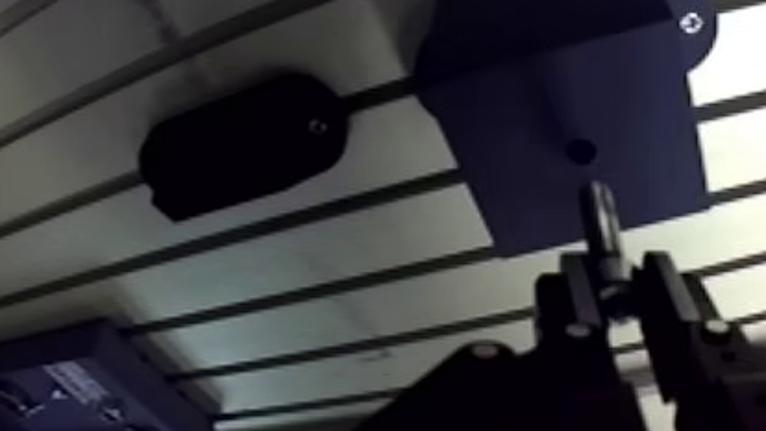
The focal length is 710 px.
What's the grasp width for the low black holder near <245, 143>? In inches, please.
That'd be about 1.8 in.

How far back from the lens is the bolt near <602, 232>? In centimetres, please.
Roughly 19.1 cm.

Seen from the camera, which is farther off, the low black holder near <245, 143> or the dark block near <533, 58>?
That's the low black holder.

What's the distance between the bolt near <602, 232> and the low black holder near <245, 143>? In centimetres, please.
I'd say 16.4 cm.

